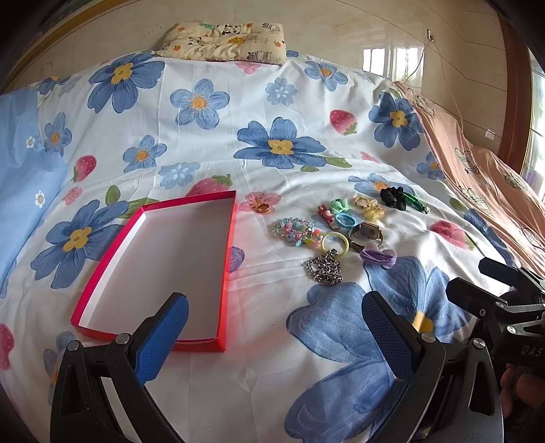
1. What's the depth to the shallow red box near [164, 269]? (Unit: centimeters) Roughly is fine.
26 cm from the camera.
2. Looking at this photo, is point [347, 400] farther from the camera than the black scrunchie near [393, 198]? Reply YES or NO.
NO
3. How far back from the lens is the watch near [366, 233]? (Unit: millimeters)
Maybe 327 mm.
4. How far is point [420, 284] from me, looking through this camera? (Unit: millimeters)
Depth: 212 mm.
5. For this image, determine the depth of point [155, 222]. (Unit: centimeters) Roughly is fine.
Around 36 cm.
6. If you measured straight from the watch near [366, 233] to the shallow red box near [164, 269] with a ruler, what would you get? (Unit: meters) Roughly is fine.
roughly 0.32 m
